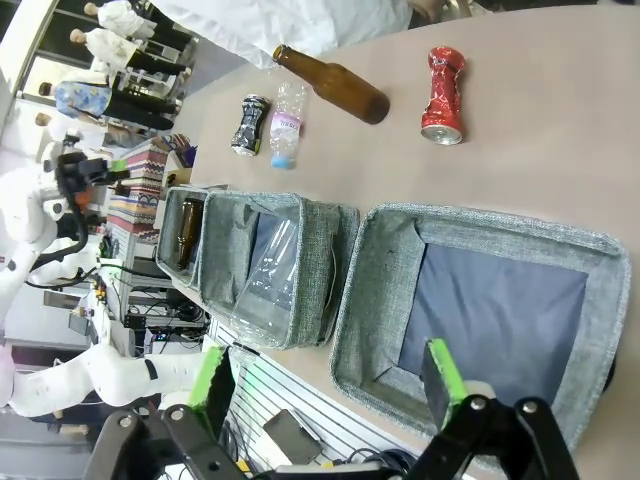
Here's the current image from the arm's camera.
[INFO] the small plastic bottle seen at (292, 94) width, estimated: 2.1 in
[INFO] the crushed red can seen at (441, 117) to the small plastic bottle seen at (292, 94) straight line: 15.2 in
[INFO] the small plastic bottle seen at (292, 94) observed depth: 27.0 in
